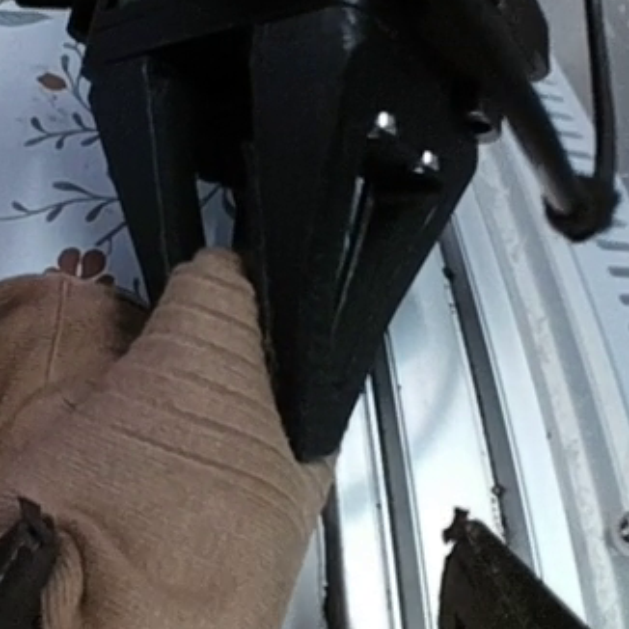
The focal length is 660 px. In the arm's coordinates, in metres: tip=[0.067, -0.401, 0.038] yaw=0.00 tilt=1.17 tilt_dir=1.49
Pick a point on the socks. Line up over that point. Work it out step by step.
Socks: at (101, 483)
Where the gripper would land: (250, 554)
Error right in the image ≈ -0.023 m
Error up in the image ≈ 0.009 m
Image right, in the arm's axes = (cos(yaw), sin(yaw)) = (cos(0.00), sin(0.00)) = (1.000, 0.000)
Image up, in the arm's axes = (-sin(yaw), cos(yaw)) = (0.000, 1.000)
Move = error right × image right + error up × image up = -0.023 × (1.000, 0.000) + 0.009 × (0.000, 1.000) = (-0.023, 0.009) m
Goal = tip + move = (0.067, -0.401) + (-0.023, 0.009) = (0.044, -0.392) m
Distance to move = √((-0.023)² + 0.009²) = 0.025 m
Already lined up (within 0.02 m)? 0.025 ≥ 0.02, so no
